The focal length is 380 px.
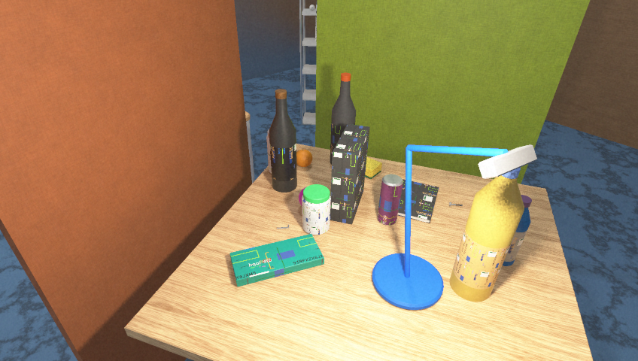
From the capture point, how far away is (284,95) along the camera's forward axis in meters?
0.990

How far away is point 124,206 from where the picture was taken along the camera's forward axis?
92.2 cm

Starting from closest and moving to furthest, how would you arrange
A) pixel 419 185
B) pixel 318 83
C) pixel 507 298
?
pixel 507 298 < pixel 419 185 < pixel 318 83

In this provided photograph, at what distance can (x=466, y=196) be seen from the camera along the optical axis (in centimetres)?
112.7

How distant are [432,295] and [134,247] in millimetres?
747

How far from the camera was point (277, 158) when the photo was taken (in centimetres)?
106.7

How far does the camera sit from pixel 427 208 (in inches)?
41.60

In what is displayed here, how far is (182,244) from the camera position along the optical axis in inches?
46.72

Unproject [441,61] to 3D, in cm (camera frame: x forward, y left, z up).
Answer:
(138.4, -44.8, 43.7)

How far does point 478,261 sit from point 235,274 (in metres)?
0.509

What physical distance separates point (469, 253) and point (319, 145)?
108.3cm

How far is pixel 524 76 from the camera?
4.334ft

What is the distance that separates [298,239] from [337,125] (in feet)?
1.362

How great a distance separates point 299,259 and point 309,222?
11.0 cm

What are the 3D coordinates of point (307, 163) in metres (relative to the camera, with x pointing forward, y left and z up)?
(1.226, 0.038, 0.055)

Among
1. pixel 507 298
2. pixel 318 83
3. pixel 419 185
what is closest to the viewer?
pixel 507 298

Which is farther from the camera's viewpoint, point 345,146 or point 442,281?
point 345,146

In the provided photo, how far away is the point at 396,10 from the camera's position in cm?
134.6

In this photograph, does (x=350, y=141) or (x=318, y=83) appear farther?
(x=318, y=83)

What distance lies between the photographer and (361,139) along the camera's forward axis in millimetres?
961

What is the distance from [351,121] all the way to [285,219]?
377mm

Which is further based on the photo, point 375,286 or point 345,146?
point 345,146

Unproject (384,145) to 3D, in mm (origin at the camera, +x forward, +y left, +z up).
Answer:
(1639, -285, 152)
